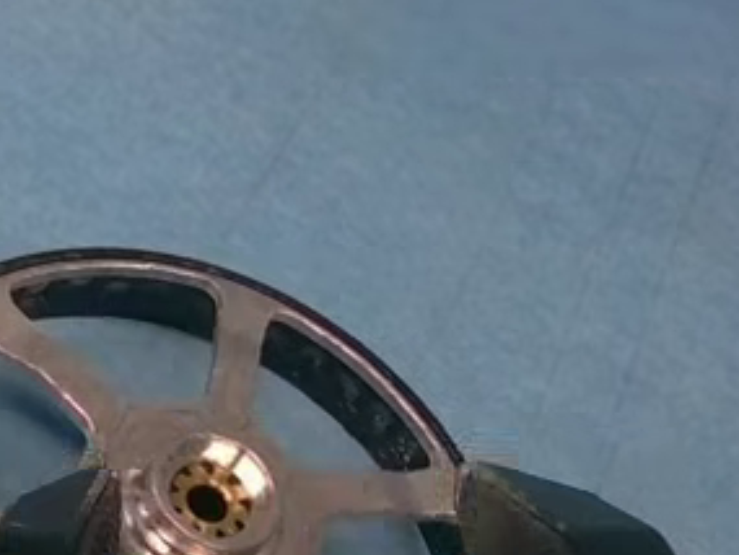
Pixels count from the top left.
What is the depth value of the spot at [418, 102]? In centimetres, please. Leave out the unit.
21.6

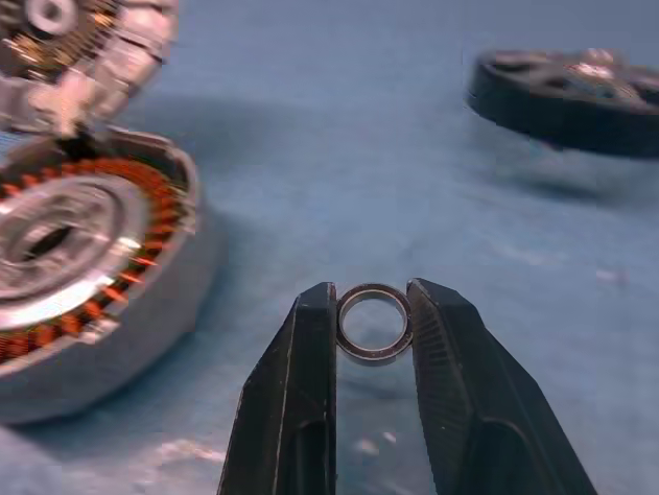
What is the depth value of the spot at [54, 344]? In centimetres, please. Leave out the unit.
9.7

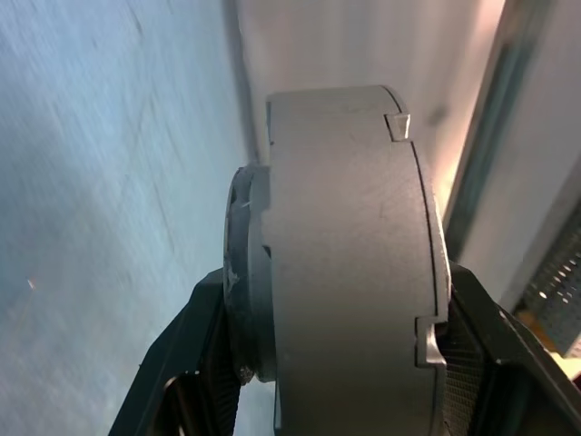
What is the depth value of the spot at [432, 377]? In centimetres, please. Leave out the unit.
6.5

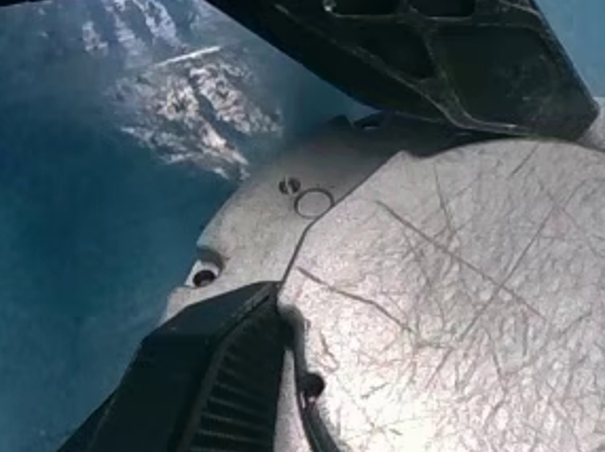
What is the depth value of the spot at [578, 292]? In centimetres, please. Leave out the unit.
9.5

